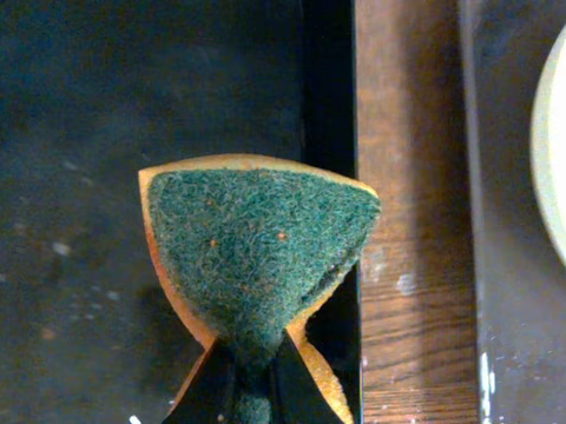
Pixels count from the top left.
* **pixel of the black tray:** 19,177
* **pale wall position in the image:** no pale wall in view
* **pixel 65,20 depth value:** 0.138 m
